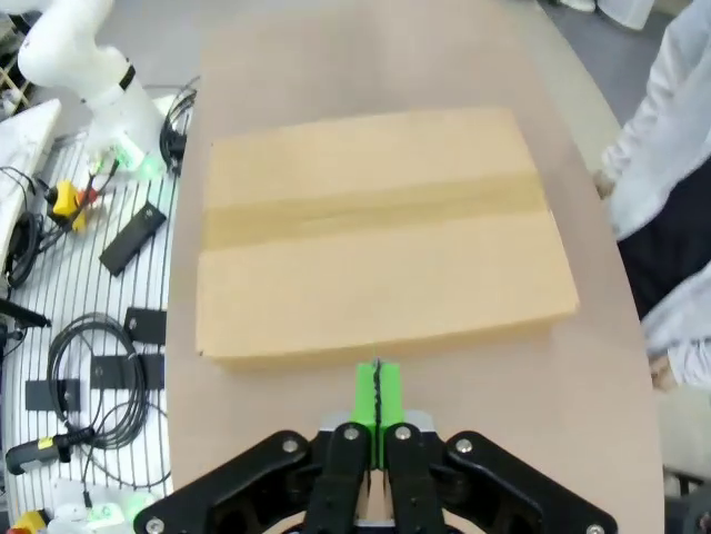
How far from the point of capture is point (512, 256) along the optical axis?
352mm

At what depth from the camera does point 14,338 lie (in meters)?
0.538

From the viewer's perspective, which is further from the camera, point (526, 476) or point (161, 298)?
point (161, 298)

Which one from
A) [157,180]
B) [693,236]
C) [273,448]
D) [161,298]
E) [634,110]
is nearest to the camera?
[273,448]

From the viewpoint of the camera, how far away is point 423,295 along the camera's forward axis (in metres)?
0.343

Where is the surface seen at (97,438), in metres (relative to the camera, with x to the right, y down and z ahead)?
(-0.431, 0.270, 0.523)

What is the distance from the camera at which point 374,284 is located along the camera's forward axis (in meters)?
0.349

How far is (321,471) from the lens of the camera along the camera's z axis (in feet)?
0.326

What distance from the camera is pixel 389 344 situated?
1.115 feet

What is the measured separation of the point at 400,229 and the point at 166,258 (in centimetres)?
47.6

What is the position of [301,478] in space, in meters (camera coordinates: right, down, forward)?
(-0.015, 0.055, 0.098)

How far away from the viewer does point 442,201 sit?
14.82 inches

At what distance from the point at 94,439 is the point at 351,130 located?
619mm

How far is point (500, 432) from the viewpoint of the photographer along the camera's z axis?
391 mm

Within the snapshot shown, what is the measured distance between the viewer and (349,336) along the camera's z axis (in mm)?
334

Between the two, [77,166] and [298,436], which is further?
[77,166]

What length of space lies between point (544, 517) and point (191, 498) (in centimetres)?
8.1

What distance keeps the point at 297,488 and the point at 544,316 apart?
300 mm

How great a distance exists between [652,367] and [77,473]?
1004mm

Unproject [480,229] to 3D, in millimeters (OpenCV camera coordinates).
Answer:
(118, -44, 363)

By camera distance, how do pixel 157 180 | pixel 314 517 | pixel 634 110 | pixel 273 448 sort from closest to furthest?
pixel 314 517
pixel 273 448
pixel 157 180
pixel 634 110

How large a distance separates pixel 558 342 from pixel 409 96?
1.345ft

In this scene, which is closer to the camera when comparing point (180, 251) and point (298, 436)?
point (298, 436)
